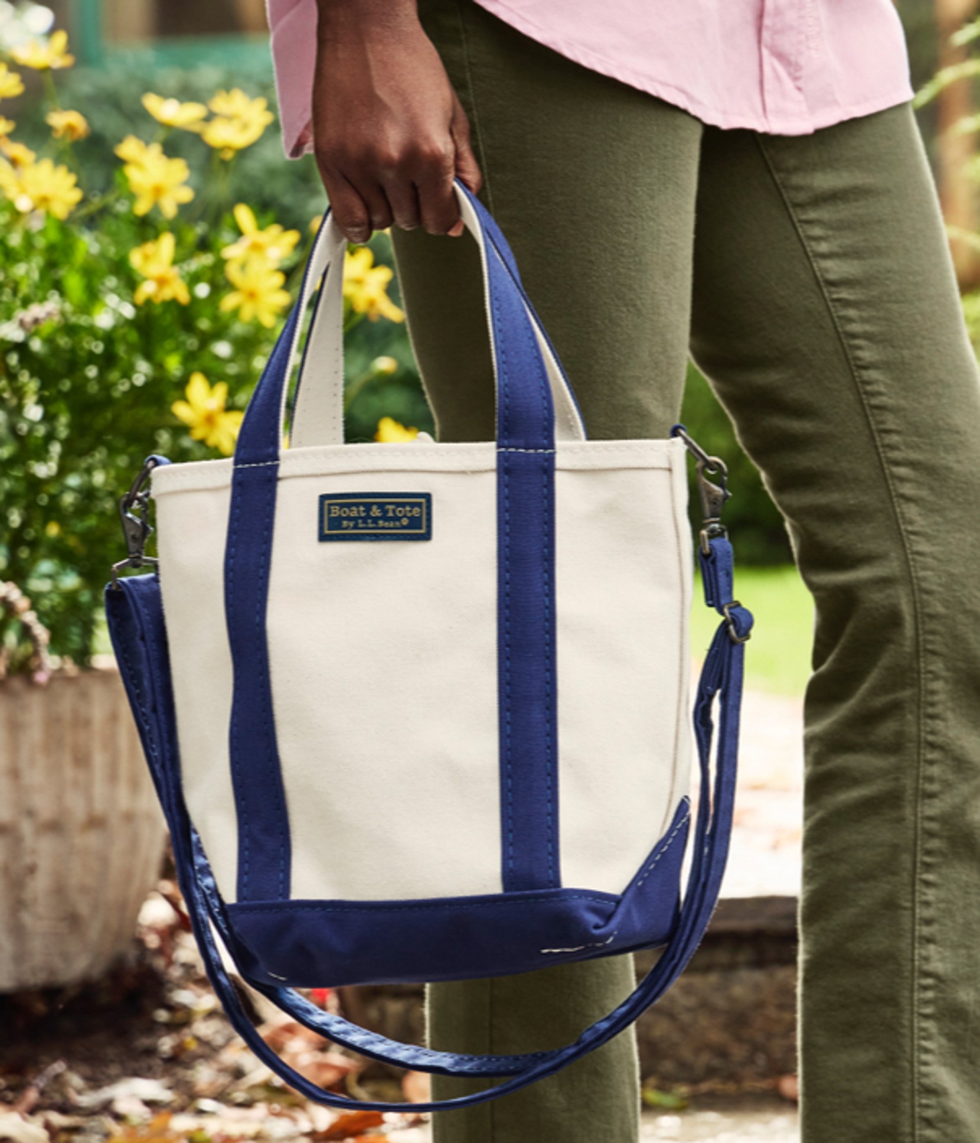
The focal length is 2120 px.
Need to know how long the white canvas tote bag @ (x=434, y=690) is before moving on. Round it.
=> 18 inches
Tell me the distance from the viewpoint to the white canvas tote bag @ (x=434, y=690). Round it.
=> 42 inches
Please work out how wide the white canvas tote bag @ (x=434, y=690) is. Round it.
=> 12 inches
